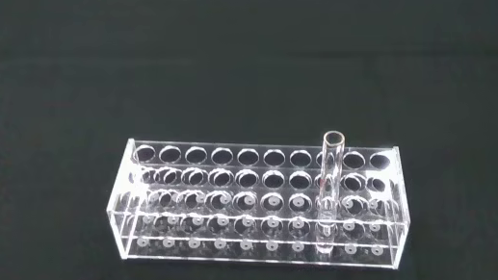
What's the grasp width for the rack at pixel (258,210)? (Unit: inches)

approx. 4.1 inches

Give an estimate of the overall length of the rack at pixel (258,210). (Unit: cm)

approx. 24.7 centimetres

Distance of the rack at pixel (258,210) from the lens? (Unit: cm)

approx. 50.7 centimetres

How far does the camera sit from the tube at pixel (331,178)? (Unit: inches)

approx. 18.7 inches

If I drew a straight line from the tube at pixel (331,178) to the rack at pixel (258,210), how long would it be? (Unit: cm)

approx. 7.4 centimetres

